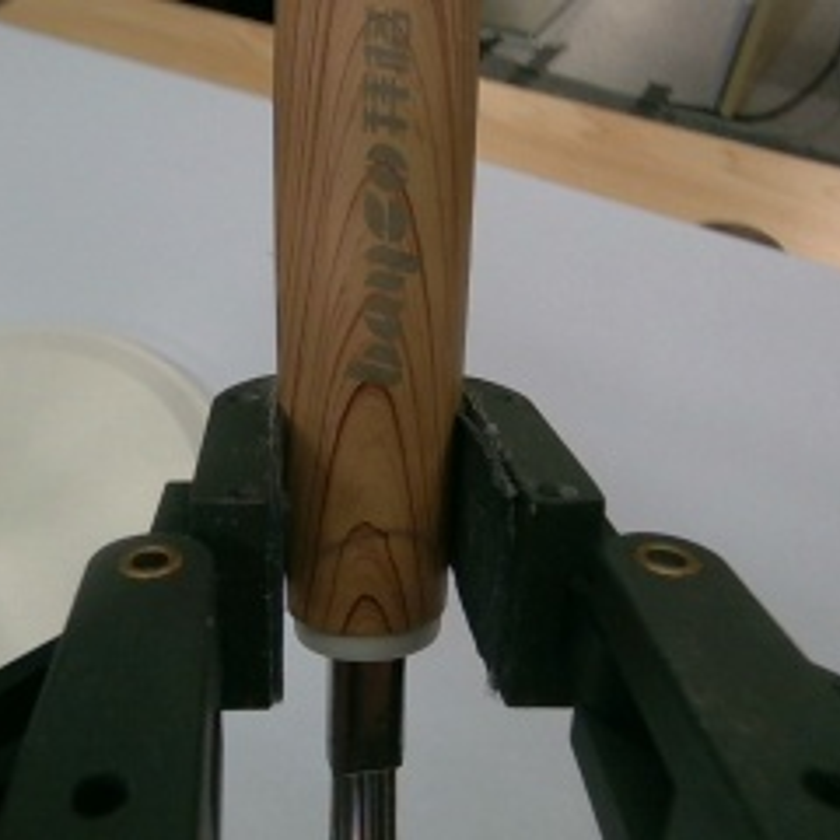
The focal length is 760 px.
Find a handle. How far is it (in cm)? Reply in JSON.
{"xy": [376, 57], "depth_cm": 8.2}
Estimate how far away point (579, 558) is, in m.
0.077
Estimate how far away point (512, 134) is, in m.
0.418
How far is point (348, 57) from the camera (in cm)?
8.3
